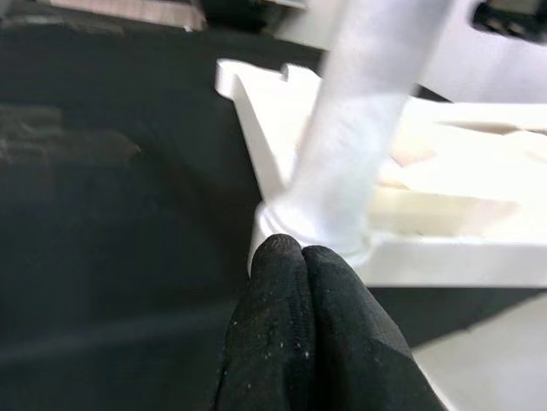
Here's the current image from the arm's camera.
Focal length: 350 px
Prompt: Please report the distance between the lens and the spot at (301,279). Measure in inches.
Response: Roughly 3 inches from the viewpoint.

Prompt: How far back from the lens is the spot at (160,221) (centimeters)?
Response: Its depth is about 24 centimeters.

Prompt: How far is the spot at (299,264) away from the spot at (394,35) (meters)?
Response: It's about 0.11 meters.

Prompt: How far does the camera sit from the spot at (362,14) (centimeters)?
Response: Around 14 centimeters.

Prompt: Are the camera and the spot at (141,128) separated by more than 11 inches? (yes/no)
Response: Yes.

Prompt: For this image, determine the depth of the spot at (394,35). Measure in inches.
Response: Estimated at 5 inches.

